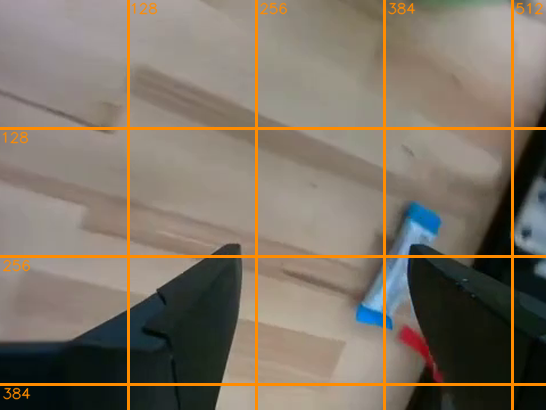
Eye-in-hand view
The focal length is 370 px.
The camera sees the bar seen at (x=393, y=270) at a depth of 26.0 cm.
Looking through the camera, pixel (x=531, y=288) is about 24.0 cm away.
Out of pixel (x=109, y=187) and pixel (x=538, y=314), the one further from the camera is pixel (x=109, y=187).
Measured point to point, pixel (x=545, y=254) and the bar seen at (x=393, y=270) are 11.4 cm apart.
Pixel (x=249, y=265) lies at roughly 24.9 cm from the camera.
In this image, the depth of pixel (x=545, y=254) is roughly 25.6 cm.
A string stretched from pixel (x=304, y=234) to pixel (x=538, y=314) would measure 19.2 cm.
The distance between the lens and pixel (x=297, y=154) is 24.0 cm.
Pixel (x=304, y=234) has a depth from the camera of 25.3 cm.
